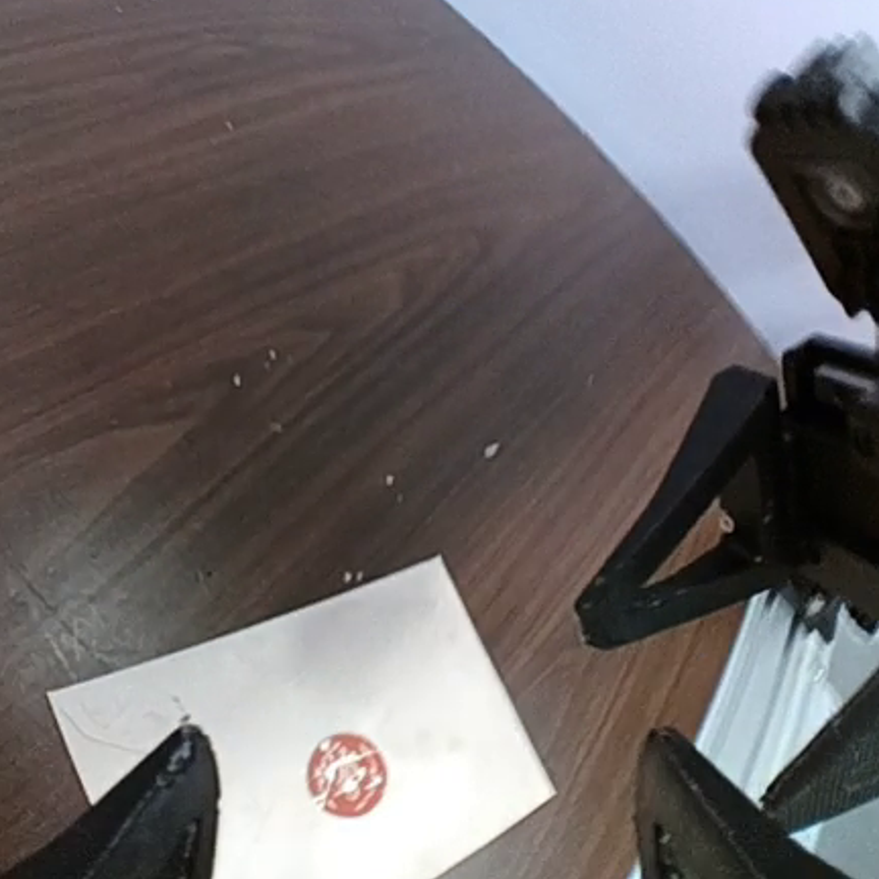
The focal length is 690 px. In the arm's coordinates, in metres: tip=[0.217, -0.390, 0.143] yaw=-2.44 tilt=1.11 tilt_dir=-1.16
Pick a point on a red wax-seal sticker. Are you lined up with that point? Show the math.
Red wax-seal sticker: pixel (346, 768)
Going straight down, the gripper lands at: (214, 788)
Gap right in the image ≈ 0.046 m
Gap up in the image ≈ 0.012 m
Image right, in the arm's axes = (cos(yaw), sin(yaw)) = (cos(-2.44), sin(-2.44)) = (-0.764, -0.645)
Image up, in the arm's axes = (-sin(yaw), cos(yaw)) = (0.645, -0.764)
Move = gap right × image right + gap up × image up = 0.046 × (-0.764, -0.645) + 0.012 × (0.645, -0.764) = (-0.027, -0.039) m
Goal = tip + move = (0.217, -0.390) + (-0.027, -0.039) = (0.190, -0.429) m
Distance to move = √((-0.027)² + (-0.039)²) = 0.047 m
Lined up (within 0.02 m)? 0.047 ≥ 0.02, so no
